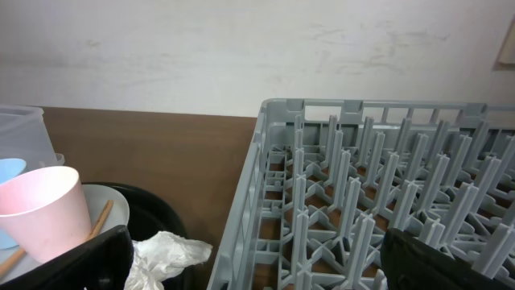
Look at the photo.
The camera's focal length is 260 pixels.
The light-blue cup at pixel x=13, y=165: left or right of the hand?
Should be left.
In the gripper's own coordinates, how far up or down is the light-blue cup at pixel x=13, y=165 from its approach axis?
Shift 7.9 centimetres down.
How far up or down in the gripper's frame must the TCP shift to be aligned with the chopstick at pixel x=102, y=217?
Move 15.2 centimetres down.
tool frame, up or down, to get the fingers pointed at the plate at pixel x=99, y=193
It's down in the gripper's frame.
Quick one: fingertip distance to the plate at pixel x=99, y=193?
34.4 centimetres away.
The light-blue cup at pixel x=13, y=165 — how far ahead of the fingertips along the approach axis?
That'd be 19.4 centimetres.
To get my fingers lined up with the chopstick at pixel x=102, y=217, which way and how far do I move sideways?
Something like 19.7 centimetres left.
